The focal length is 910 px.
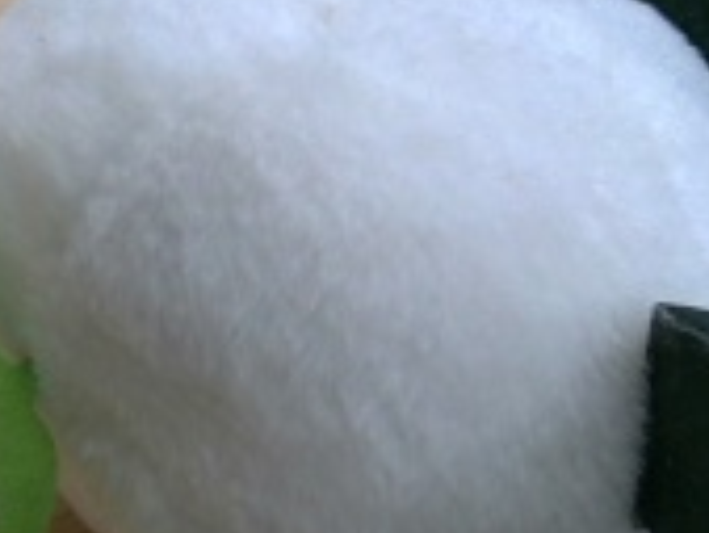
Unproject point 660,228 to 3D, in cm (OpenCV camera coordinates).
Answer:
(3.3, -0.4, 10.9)

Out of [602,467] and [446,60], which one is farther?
[446,60]

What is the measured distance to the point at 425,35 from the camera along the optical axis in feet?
0.382

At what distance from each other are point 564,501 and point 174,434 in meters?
0.046

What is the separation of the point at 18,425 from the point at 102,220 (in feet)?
0.098

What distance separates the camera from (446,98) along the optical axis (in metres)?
0.113

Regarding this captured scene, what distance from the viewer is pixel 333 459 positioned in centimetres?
10.4

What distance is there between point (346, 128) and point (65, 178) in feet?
0.115

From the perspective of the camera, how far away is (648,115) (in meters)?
0.123

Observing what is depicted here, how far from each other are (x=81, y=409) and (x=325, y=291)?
39 mm

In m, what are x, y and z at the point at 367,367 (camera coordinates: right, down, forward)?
(0.001, 0.011, 0.103)

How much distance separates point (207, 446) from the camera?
0.356 ft

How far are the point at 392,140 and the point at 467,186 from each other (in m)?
0.010

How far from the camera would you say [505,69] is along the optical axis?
0.385 feet

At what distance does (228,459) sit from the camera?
4.24 inches

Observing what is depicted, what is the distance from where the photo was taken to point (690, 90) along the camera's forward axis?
0.132m

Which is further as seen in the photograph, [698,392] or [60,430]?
[60,430]

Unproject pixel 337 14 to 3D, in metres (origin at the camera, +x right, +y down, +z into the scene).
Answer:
(-0.003, -0.030, 0.115)

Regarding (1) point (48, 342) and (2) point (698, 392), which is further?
(1) point (48, 342)

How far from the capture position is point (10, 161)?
11.4 cm

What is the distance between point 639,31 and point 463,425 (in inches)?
2.54
